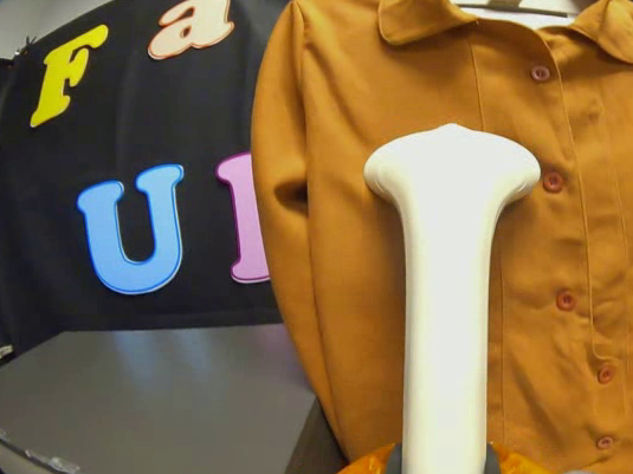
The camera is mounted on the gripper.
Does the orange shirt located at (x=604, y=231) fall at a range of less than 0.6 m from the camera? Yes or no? yes
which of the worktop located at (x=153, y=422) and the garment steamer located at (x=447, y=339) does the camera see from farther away the worktop
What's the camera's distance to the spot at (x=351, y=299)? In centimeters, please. 25.9 cm
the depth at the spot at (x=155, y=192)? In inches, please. 34.2 in
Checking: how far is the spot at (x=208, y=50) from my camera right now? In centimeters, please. 84.2 cm
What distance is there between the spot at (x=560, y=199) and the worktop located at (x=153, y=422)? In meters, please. 0.362 m
